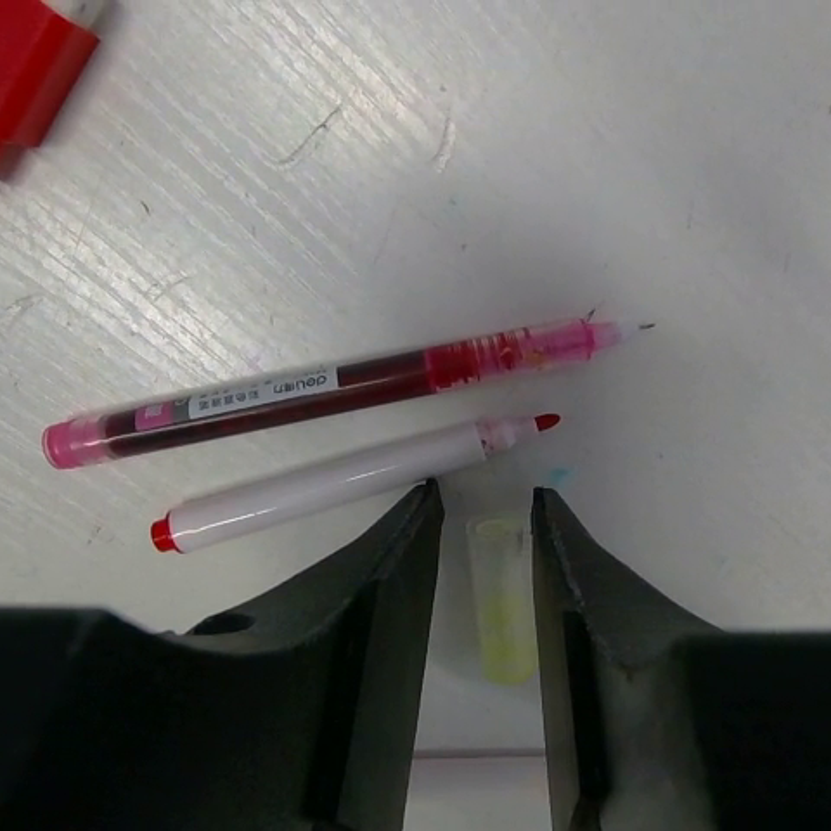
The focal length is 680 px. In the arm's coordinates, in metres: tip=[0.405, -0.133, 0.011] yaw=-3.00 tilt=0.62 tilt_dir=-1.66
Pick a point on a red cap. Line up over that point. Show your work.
Red cap: at (21, 52)
Where the gripper would land: (480, 493)
Offset right in the image ≈ -0.078 m
Offset up in the image ≈ 0.085 m
Image right, in the arm's axes = (cos(yaw), sin(yaw)) = (cos(-3.00), sin(-3.00)) = (-0.990, -0.141)
Image up, in the arm's axes = (-sin(yaw), cos(yaw)) = (0.141, -0.990)
Move = offset right × image right + offset up × image up = -0.078 × (-0.990, -0.141) + 0.085 × (0.141, -0.990) = (0.089, -0.073) m
New position = tip + move = (0.405, -0.133) + (0.089, -0.073) = (0.494, -0.206) m
Distance to move = √(0.089² + (-0.073)²) = 0.115 m
Lined up to begin with (within 0.02 m)? 0.115 ≥ 0.02, so no
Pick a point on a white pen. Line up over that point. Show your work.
White pen: at (244, 509)
Where the gripper would land: (480, 493)
Offset right in the image ≈ -0.052 m
Offset up in the image ≈ -0.003 m
Image right, in the arm's axes = (cos(yaw), sin(yaw)) = (cos(-3.00), sin(-3.00)) = (-0.990, -0.141)
Image up, in the arm's axes = (-sin(yaw), cos(yaw)) = (0.141, -0.990)
Move = offset right × image right + offset up × image up = -0.052 × (-0.990, -0.141) + (-0.003) × (0.141, -0.990) = (0.051, 0.010) m
New position = tip + move = (0.405, -0.133) + (0.051, 0.010) = (0.456, -0.123) m
Distance to move = √(0.051² + 0.010²) = 0.052 m
Lined up to begin with (within 0.02 m)? 0.052 ≥ 0.02, so no
